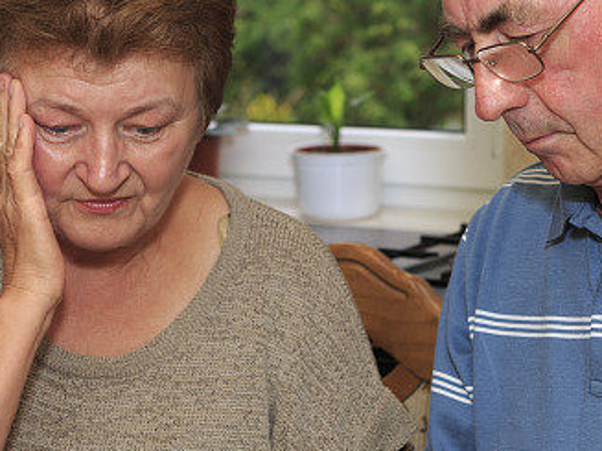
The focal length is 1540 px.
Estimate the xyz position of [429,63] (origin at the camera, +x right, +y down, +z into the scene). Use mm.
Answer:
(108, -136, 1300)

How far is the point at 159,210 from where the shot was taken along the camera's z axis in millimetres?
1495

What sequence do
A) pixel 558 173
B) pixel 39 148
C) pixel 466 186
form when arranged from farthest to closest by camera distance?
pixel 466 186 > pixel 39 148 > pixel 558 173

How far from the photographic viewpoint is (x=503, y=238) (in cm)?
140

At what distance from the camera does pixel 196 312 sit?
1.53 meters

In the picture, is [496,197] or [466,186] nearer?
[496,197]

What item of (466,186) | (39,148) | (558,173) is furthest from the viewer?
(466,186)

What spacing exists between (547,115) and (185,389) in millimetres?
490

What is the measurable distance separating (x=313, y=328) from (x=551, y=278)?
0.30m

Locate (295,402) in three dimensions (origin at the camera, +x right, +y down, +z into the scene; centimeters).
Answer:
(-1, 17, 152)

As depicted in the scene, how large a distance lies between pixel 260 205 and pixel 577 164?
19.9 inches

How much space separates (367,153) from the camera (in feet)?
8.41

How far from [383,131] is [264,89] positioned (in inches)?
10.0

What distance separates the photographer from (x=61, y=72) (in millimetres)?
1419

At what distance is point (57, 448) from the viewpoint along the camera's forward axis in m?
1.49

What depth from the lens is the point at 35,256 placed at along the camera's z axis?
1.42m

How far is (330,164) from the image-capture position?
254 cm

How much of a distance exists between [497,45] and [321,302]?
1.48ft

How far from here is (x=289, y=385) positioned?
1515mm

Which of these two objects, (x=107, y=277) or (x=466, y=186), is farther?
(x=466, y=186)

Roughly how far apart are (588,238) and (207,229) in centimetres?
44

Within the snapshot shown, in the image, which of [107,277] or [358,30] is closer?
[107,277]

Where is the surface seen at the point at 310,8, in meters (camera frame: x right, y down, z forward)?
(0.02, -0.39, 2.80)
